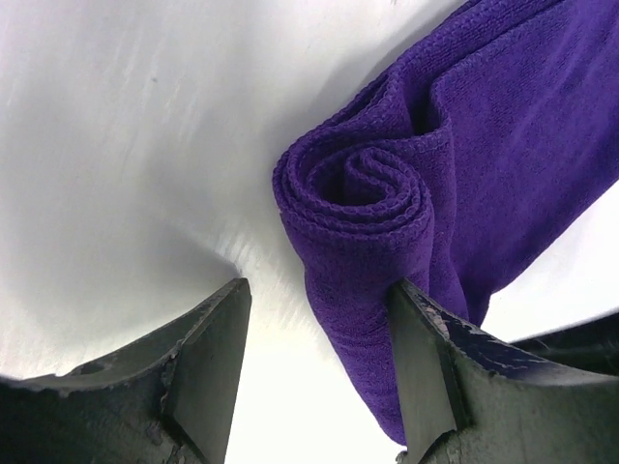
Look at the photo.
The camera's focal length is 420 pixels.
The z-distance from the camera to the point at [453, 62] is 14.9 centimetres.
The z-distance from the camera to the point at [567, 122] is 20.4 centimetres.
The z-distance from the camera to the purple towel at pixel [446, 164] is 15.0 centimetres.
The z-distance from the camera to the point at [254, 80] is 12.1 centimetres.
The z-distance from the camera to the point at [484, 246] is 21.0 centimetres.
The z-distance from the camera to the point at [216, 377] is 10.3 centimetres.
